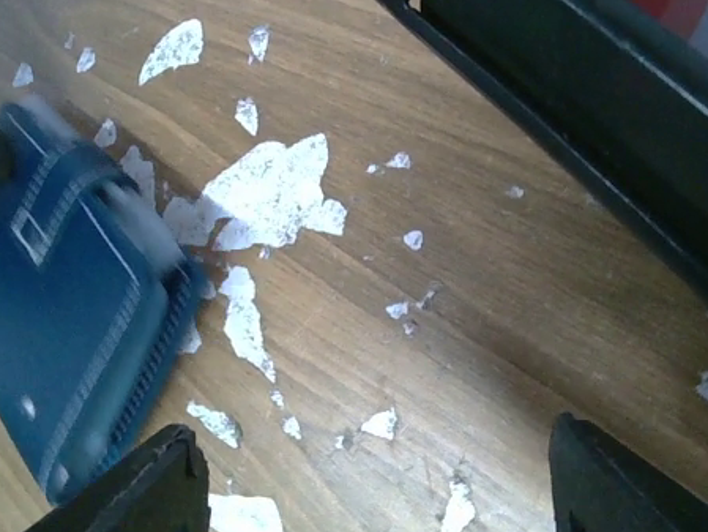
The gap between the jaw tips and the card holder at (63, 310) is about 11 centimeters.
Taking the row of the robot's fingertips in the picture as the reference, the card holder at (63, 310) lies above it.
